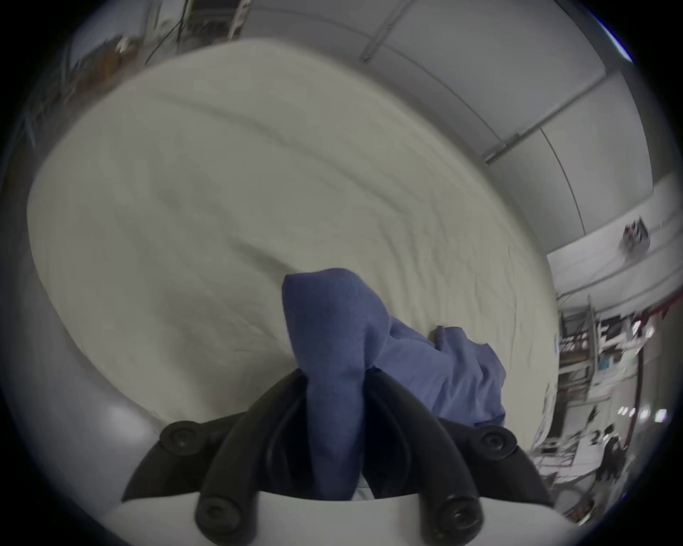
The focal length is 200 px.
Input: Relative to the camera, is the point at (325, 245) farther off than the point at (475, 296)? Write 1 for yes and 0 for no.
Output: 0
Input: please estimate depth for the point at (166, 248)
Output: That's 151 millimetres.
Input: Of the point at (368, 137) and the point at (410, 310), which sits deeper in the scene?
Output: The point at (368, 137).
